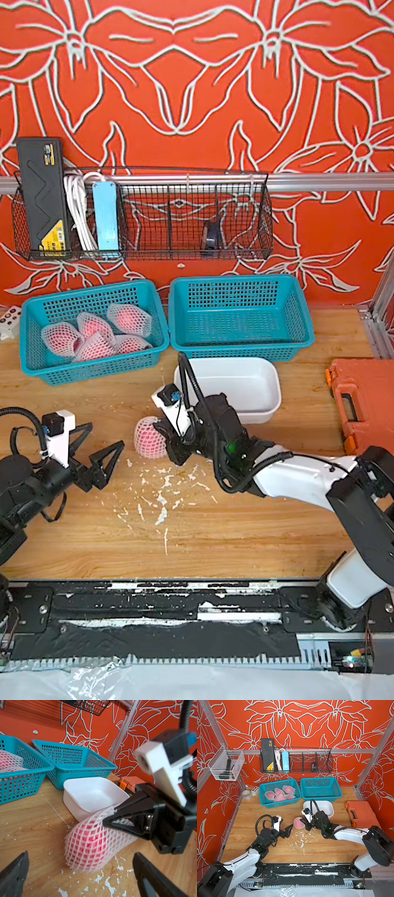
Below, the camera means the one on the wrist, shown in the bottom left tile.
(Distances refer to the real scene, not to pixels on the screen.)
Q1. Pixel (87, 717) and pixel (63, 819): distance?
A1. 21.4 inches

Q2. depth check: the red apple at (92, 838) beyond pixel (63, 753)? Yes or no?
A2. No

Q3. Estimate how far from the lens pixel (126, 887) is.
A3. 9.8 inches

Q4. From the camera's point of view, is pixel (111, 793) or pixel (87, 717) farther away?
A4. Pixel (87, 717)

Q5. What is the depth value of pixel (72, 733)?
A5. 22.6 inches

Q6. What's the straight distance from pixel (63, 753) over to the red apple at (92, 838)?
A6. 20.4 inches

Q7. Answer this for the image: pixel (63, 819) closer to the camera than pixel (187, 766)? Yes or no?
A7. No

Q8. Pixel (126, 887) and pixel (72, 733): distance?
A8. 24.9 inches

